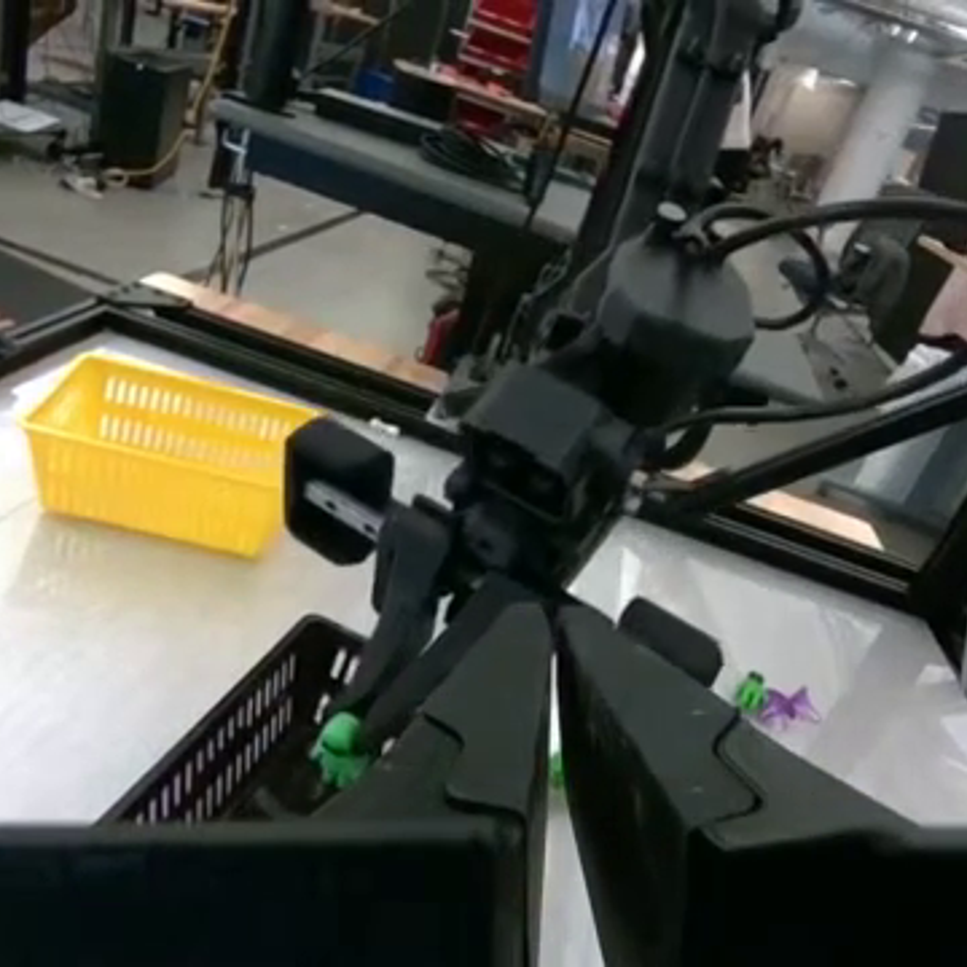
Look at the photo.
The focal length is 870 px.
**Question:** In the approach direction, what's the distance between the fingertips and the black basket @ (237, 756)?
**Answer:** roughly 19.2 cm

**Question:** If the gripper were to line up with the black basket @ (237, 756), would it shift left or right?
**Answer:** left

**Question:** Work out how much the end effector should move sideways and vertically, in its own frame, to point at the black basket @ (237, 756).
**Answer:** 10.5 cm to the left / 16.2 cm down

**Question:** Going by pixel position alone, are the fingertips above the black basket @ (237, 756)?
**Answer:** yes

